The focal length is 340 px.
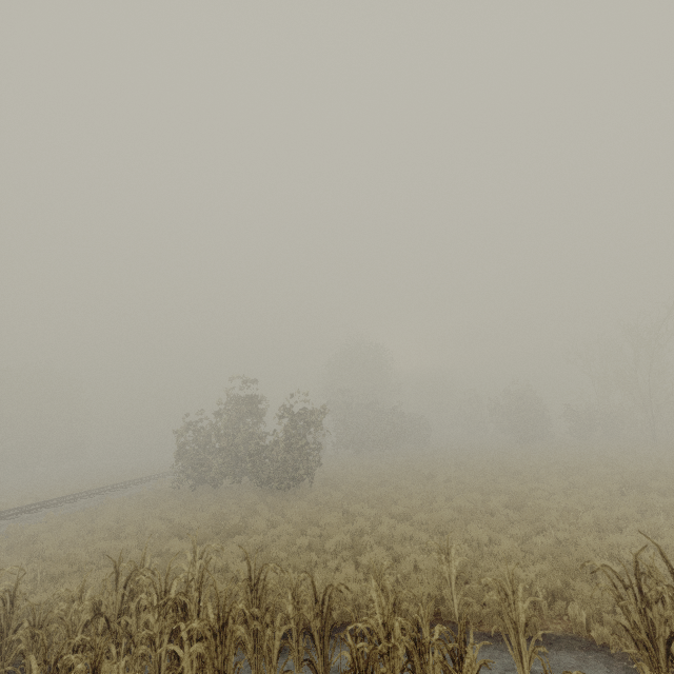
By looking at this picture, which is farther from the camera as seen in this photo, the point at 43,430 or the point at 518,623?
the point at 43,430

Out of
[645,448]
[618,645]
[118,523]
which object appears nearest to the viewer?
[618,645]

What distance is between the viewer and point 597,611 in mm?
6008

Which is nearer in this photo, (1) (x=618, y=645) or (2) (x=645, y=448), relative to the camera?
(1) (x=618, y=645)

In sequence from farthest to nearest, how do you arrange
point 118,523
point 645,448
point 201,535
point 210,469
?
point 645,448 → point 210,469 → point 118,523 → point 201,535

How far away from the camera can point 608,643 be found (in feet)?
17.9

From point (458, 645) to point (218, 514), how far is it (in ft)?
40.8

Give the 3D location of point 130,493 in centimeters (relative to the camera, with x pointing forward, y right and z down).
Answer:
(2316, -1422, 1075)

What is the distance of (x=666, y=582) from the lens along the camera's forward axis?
14.0 ft

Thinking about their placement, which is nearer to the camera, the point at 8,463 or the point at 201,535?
the point at 201,535

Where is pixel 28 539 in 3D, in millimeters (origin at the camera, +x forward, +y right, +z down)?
(12469, -11397, 7501)

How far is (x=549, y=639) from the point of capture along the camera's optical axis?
18.6 ft

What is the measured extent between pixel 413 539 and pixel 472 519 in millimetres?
2743

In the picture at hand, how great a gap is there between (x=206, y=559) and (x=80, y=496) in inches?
783

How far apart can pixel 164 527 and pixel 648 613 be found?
14.6 meters

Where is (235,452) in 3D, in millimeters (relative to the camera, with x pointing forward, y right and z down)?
(20266, -6111, 6935)

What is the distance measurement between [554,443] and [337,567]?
32.5m

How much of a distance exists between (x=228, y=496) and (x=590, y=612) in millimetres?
18108

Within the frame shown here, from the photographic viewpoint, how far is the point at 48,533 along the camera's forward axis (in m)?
14.2

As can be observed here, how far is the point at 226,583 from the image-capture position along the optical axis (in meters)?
7.95
